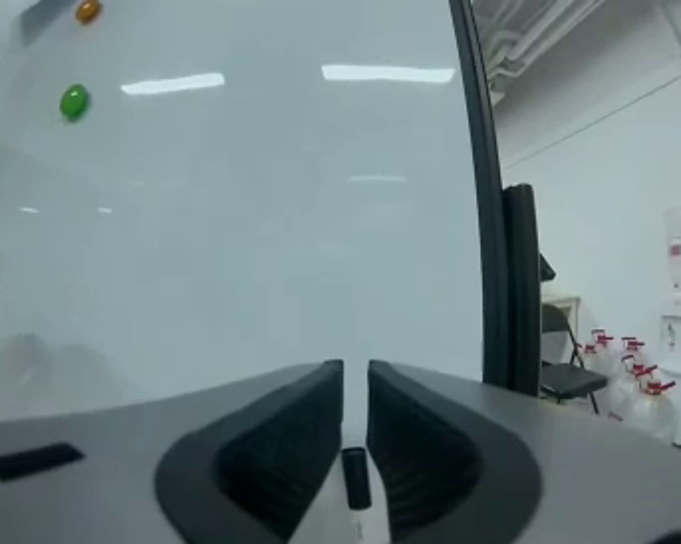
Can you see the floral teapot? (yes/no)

no

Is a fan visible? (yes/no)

no

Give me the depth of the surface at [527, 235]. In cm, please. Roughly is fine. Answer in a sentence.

Looking through the camera, the surface at [527, 235] is about 18 cm away.

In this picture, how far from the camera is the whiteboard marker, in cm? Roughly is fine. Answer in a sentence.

Looking through the camera, the whiteboard marker is about 19 cm away.

